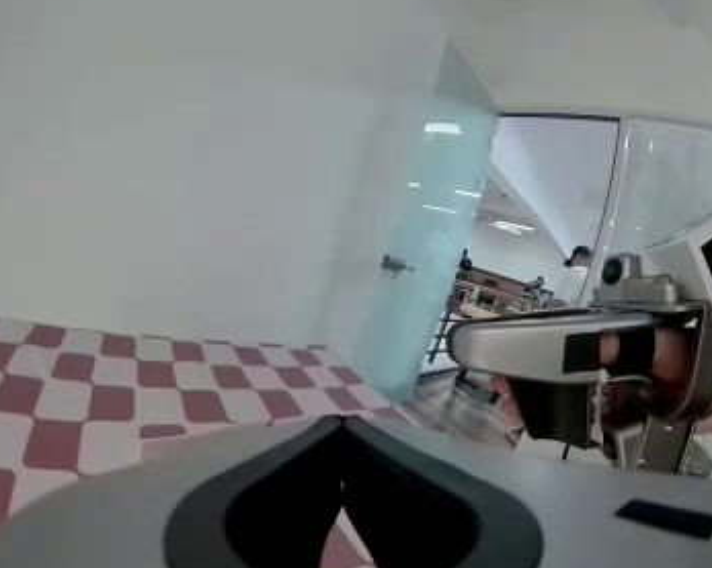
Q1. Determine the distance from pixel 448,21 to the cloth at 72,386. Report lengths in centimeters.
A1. Approximately 267.3 cm.

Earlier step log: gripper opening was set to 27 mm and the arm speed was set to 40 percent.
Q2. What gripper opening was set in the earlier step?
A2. The gripper opening was set to 27 mm.

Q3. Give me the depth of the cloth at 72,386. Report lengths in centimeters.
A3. Approximately 34.6 cm.

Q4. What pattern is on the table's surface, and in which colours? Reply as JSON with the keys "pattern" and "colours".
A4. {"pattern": "checkered", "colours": ["dark red", "white"]}

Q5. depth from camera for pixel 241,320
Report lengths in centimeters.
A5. Approximately 132.9 cm.

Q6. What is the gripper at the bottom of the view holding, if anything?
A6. Nothing.

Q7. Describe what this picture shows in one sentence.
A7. A wide-angle view from a gripper shows a table with a checkered covering beside a white wall, an open glass door leading to another room, and a second handheld gripper device on the right.

